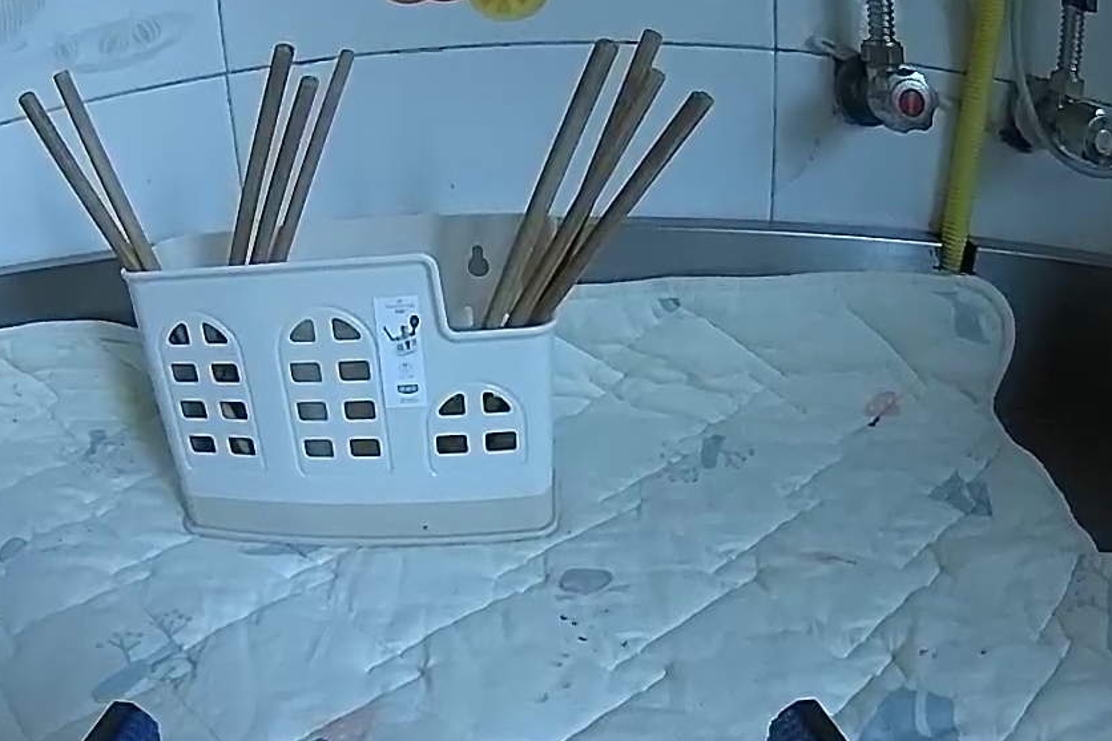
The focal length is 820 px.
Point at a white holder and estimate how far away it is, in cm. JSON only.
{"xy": [323, 397], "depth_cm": 35.9}
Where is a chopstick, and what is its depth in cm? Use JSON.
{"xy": [124, 205], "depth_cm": 33.1}
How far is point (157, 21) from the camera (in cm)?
42.9
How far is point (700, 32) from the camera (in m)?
0.405
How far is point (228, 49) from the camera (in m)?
0.438
